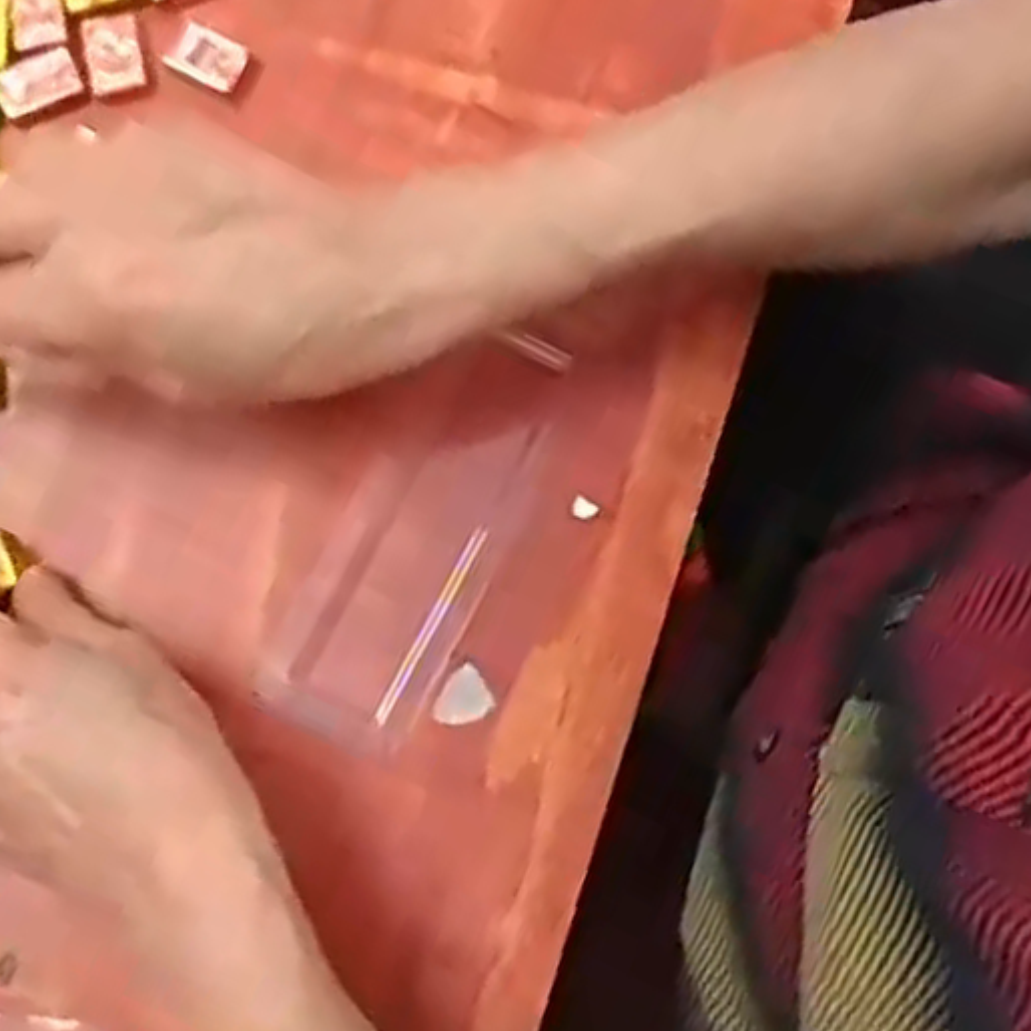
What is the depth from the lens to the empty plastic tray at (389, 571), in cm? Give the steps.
Opposite edges: (537, 349), (307, 728)
Actual span across the view ≈ 13.3 cm
Apparent span = √((537 − 307)² + (728 − 349)²) = 443 px
Focal length ≈ 1360 px
Depth = focal length × actual span / apparent span = 1360 × 13.3 / 443 = 40.8 cm
